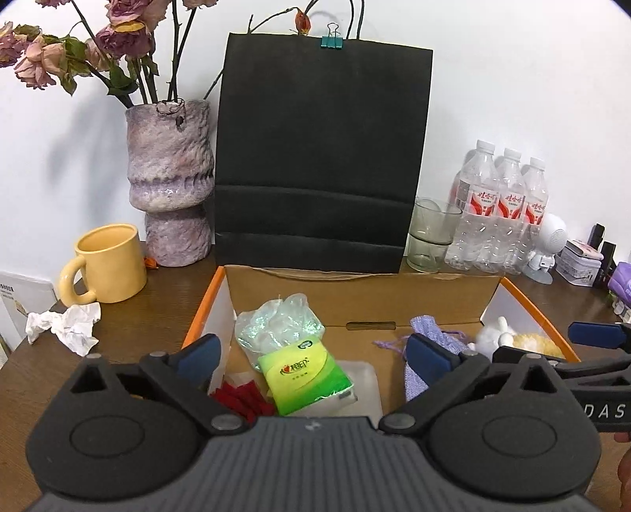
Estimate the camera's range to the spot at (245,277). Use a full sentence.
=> The distance between the lens and the spot at (245,277) is 0.293 meters.
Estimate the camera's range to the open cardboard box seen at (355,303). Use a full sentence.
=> The distance between the lens and the open cardboard box seen at (355,303) is 0.315 meters.
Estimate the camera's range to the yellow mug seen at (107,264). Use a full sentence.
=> The distance between the lens and the yellow mug seen at (107,264) is 0.297 meters.
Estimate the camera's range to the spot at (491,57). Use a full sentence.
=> The distance between the lens and the spot at (491,57) is 0.344 meters.
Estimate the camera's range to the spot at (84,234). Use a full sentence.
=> The distance between the lens and the spot at (84,234) is 0.322 meters.
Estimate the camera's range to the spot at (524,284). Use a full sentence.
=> The distance between the lens and the spot at (524,284) is 0.452 meters.
